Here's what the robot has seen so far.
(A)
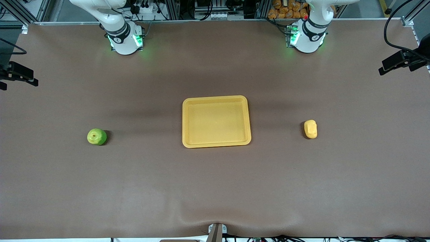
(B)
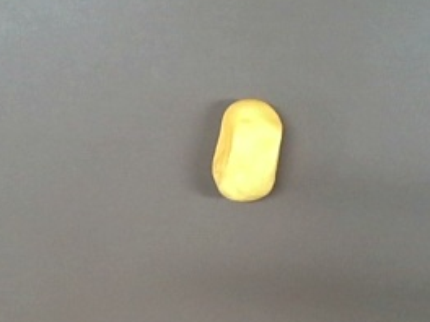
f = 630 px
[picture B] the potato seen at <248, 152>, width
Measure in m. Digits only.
0.061
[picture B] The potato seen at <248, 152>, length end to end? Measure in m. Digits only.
0.094
